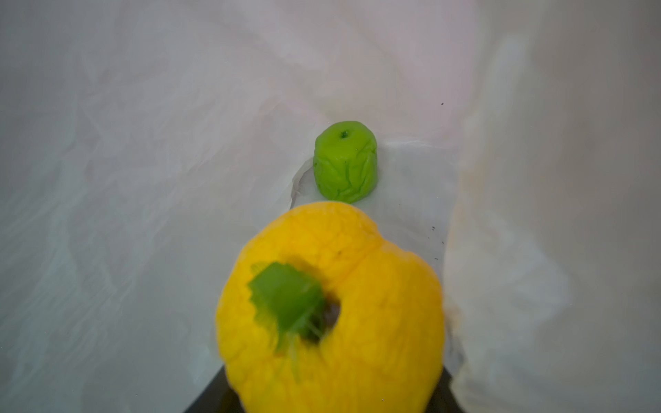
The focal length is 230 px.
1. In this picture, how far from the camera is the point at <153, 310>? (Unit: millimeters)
Somewhere near 244 mm.
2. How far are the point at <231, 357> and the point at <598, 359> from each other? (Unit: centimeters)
About 22.7 cm, straight-line.
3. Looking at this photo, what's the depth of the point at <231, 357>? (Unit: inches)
It's about 2.4 in away.
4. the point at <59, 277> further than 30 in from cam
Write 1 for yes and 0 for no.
0
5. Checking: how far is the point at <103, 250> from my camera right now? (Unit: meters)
Somewhere near 0.307 m.
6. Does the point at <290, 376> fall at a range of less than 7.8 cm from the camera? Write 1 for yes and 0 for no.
1
